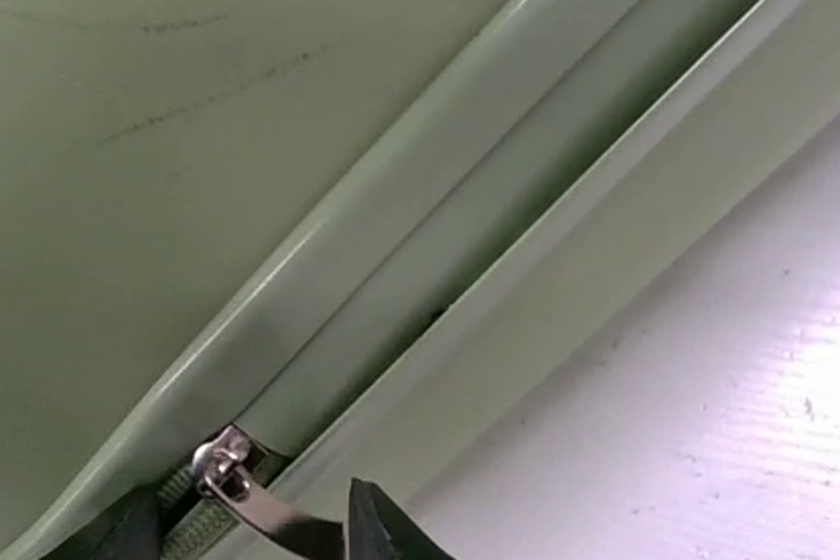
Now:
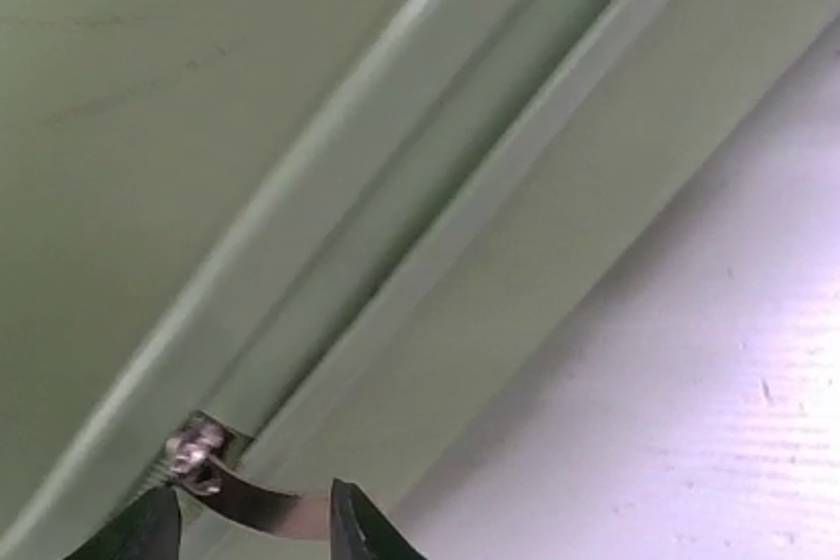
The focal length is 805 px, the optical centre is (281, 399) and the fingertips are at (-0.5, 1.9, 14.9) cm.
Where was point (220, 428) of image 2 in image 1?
[249, 441]
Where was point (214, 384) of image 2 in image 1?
[250, 398]
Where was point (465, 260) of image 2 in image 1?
[530, 274]
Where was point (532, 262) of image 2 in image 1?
[596, 272]
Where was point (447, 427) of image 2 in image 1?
[477, 431]
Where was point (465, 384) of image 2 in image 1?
[504, 390]
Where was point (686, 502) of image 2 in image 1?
[710, 511]
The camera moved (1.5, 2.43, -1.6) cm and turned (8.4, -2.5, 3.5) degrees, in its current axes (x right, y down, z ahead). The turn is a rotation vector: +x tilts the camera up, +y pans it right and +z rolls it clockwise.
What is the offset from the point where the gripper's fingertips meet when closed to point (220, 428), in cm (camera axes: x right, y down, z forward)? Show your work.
In image 1: (249, 441)
Lens distortion: small
Corrected for the turn = (249, 441) rotated by (-8.4, 2.5, -3.5) degrees = (290, 562)
Parallax in y = 562 - 428 = 134 px
Pixels from centre = 562 - 399 = 163 px
Depth = (focal length * move down - pixels from centre * move ahead) / parallax = (805 * 2.43 - 163 * (-1.6)) / 134 = (1956.15 - (-260.8)) / 134 = 2216.95 / 134 = 16.5 cm
Right of the camera = (x - centre x) * depth / focal length = (220 - 281) * 16.5 / 805 = -1.3 cm
Down from the camera = (y - centre y) * depth / focal length = (428 - 399) * 16.5 / 805 = 0.6 cm
From the fingertips = (right, down, depth) - fingertips = (-1.3, 0.6, 16.5) - (-0.5, 1.9, 14.9) = (-0.8, -1.3, 1.6) cm
Between the fingers? no
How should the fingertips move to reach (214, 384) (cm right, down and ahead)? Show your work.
In image 1: (250, 398)
Lens distortion: small
Corrected for the turn = (250, 398) rotated by (-8.4, 2.5, -3.5) degrees = (289, 518)
Parallax in y = 518 - 384 = 134 px
Pixels from centre = 518 - 399 = 119 px
Depth = (focal length * move down - pixels from centre * move ahead) / parallax = (805 * 2.43 - 119 * (-1.6)) / 134 = (1956.15 - (-190.4)) / 134 = 2146.55 / 134 = 16.0 cm
Right of the camera = (x - centre x) * depth / focal length = (214 - 281) * 16.0 / 805 = -1.3 cm
Down from the camera = (y - centre y) * depth / focal length = (384 - 399) * 16.0 / 805 = -0.3 cm
From the fingertips = (right, down, depth) - fingertips = (-1.3, -0.3, 16.0) - (-0.5, 1.9, 14.9) = (-0.8, -2.2, 1.1) cm
Between the fingers? no
